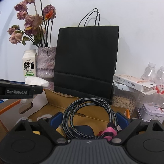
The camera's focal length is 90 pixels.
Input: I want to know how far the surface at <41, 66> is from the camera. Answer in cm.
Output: 41.6
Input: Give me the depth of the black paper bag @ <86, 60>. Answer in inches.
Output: 13.4
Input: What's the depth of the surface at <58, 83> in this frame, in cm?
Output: 41.8
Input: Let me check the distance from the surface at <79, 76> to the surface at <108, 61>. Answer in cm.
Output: 12.4
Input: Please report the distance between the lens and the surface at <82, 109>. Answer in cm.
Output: 32.4
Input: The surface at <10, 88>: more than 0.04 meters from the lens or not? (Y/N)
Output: Y.
